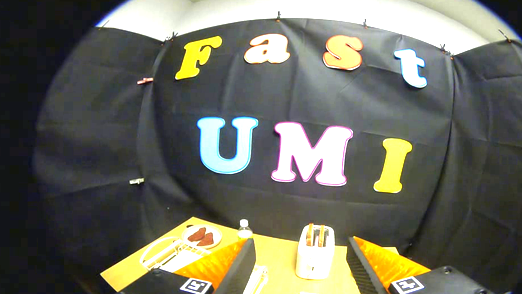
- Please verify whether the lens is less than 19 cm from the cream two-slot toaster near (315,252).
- No
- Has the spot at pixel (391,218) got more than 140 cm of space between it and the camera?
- No
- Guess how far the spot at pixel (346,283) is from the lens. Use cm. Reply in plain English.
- Along the camera's viewing axis, the spot at pixel (346,283) is 41.7 cm out.
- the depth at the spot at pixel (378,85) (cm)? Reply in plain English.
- Relative to the camera, the spot at pixel (378,85) sits at a depth of 70.9 cm.
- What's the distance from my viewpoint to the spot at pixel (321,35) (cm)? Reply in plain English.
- From the lens, the spot at pixel (321,35) is about 77.6 cm away.
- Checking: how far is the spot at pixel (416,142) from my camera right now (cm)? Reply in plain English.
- The spot at pixel (416,142) has a depth from the camera of 66.1 cm.
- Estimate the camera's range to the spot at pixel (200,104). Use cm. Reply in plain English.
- The spot at pixel (200,104) sits 95.2 cm from the camera.
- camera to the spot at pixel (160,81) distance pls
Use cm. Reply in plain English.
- The spot at pixel (160,81) sits 104.6 cm from the camera.
